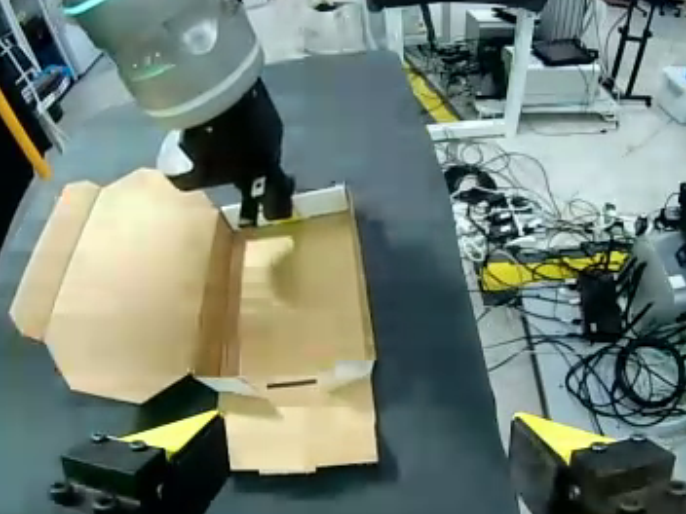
Give the depth of the spot at x=76, y=365 relative to the camera. Report lengths in cm. The camera's distance to the spot at x=76, y=365 comes out to 26.9 centimetres.
Can you tell how far the spot at x=585, y=357 is from the camera, in cm? The picture puts the spot at x=585, y=357 at a depth of 93.4 centimetres.
Depth of the spot at x=644, y=24 minus depth of the spot at x=460, y=368, in cm? The front-to-back separation from the spot at x=460, y=368 back to the spot at x=644, y=24 is 212.9 centimetres.
Which is farther out, the spot at x=476, y=150 or the spot at x=421, y=468? When the spot at x=476, y=150 and the spot at x=421, y=468 are compared by camera distance, the farther is the spot at x=476, y=150.
